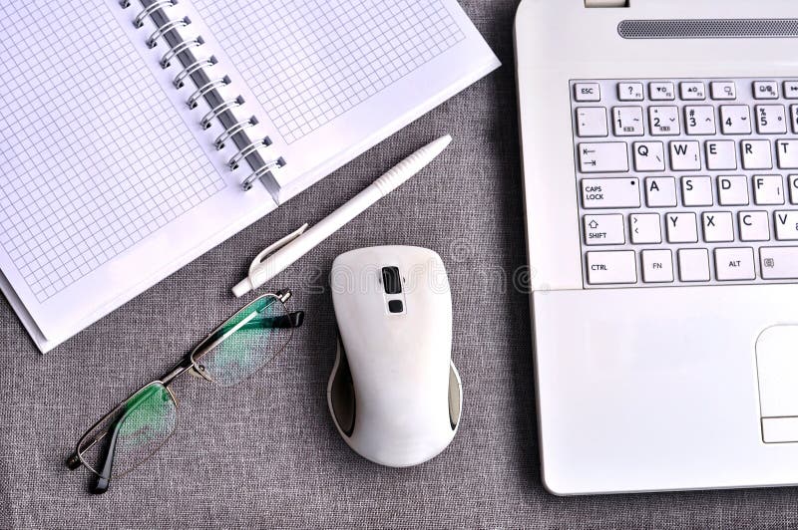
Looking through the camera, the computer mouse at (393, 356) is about forty-eight centimetres away.
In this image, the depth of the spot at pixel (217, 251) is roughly fifty-two centimetres.
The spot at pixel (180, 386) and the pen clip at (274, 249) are nine centimetres apart.
